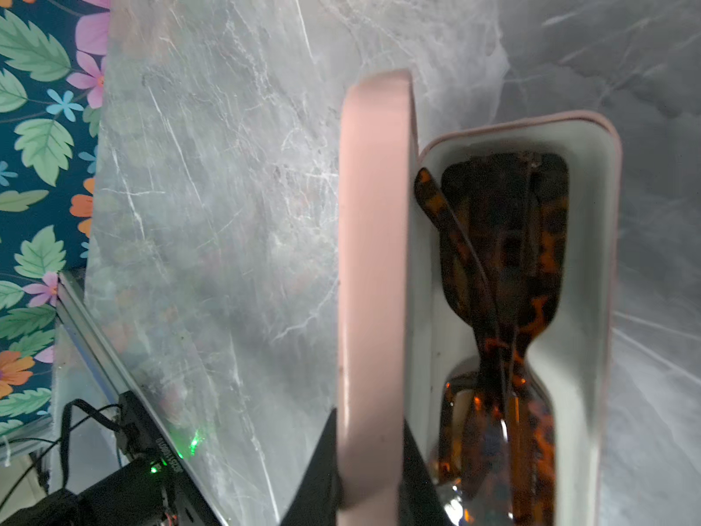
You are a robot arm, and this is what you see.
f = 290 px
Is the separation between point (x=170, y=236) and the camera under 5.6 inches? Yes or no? no
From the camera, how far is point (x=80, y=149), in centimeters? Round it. ~39 centimeters
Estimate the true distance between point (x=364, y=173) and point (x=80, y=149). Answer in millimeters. ~501 millimeters
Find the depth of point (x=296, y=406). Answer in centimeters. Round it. ~22 centimeters
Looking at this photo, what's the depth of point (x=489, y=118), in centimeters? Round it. ~13 centimeters
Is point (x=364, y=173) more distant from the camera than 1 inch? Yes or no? yes
